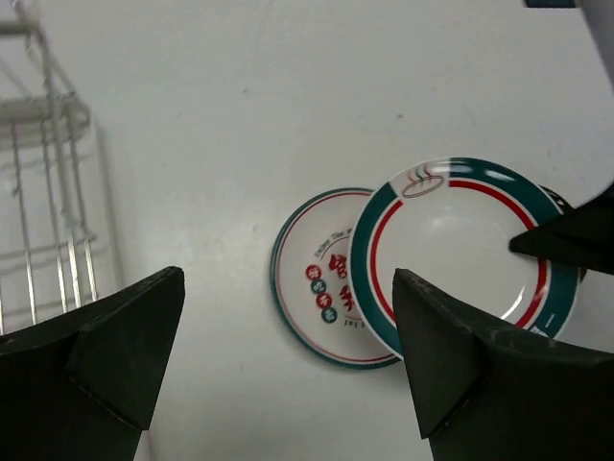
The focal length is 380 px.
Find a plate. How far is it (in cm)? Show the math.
Position in the image: (310, 283)
Opposite edges: (315, 197), (340, 364)
Size in pixels = √((340 - 315)² + (364 - 197)²) = 169 px
Physical size ≈ 18.0 cm
Depth = focal length · physical size / size in pixels = 380 · 18.0 / 169 = 40.5 cm
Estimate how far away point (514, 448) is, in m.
0.068
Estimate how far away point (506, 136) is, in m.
0.532
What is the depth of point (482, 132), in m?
0.526
